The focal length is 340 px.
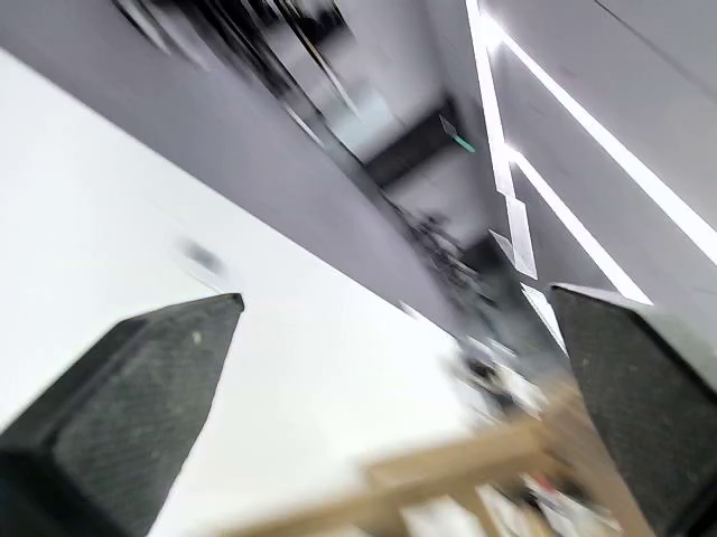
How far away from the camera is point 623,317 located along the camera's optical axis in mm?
67

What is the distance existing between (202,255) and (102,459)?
384 millimetres

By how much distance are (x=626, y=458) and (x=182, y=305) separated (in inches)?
3.72

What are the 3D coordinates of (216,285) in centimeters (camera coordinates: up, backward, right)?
(0.0, -38.5, -17.4)

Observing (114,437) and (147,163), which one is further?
(147,163)

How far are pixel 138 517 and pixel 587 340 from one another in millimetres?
94

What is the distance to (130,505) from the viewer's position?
5.3 cm

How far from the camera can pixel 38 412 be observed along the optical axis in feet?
0.146

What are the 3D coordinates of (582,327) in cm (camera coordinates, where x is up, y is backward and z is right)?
(-1.0, -8.1, 5.1)

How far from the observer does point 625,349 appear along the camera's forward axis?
66mm

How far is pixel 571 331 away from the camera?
0.085 meters

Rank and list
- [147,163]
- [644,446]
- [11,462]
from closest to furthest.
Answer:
1. [11,462]
2. [644,446]
3. [147,163]

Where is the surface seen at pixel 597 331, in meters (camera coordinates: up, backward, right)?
(-0.010, -0.075, 0.050)

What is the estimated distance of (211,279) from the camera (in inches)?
15.13

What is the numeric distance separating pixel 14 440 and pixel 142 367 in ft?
0.058

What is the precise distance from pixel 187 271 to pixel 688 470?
39.8 cm

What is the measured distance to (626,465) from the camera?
6.5 cm

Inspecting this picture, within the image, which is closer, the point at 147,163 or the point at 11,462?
the point at 11,462

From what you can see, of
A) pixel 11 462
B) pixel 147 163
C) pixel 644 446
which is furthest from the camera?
pixel 147 163

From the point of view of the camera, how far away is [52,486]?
0.043 meters

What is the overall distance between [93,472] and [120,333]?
2.2 cm

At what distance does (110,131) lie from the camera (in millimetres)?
367

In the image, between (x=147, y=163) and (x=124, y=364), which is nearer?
(x=124, y=364)
